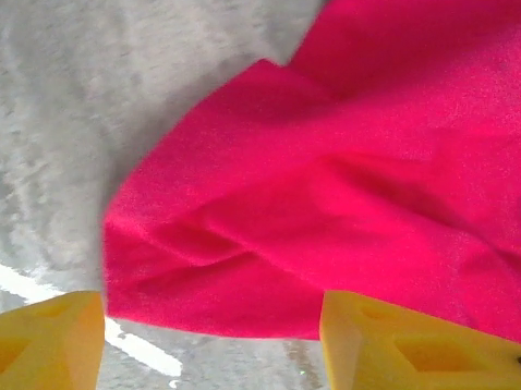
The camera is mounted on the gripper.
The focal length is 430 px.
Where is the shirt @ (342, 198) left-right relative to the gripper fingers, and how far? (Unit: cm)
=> Right: 5.2 centimeters.
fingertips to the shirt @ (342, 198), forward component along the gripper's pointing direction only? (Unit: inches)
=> 3.1 inches.
